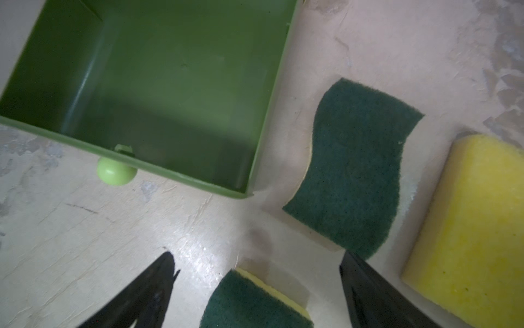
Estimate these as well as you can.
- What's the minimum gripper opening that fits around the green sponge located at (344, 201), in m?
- 0.062 meters.
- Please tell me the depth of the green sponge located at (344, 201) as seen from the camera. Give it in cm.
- 13.0 centimeters.
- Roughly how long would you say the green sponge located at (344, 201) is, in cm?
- 11.0 centimeters.
